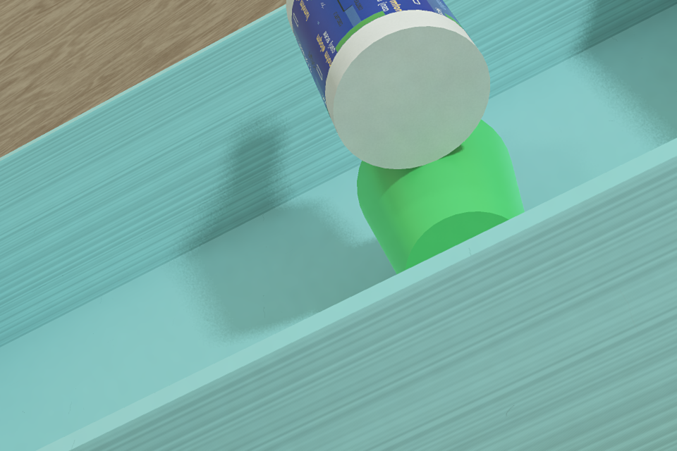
- Next, the distance between the surface at <542, 371> and the surface at <82, 230>. Tell me briefly.
- Estimated: 46.2 cm.
- What's the z-distance of the surface at <542, 371> from the camera? Tell me briefly.
- That's 29.9 cm.
- The surface at <448, 246> and the surface at <515, 134>: which is further from the camera? Tell me briefly.
- the surface at <515, 134>
- What's the depth to the surface at <354, 274>? Tell me briefly.
- Somewhere near 56.3 cm.
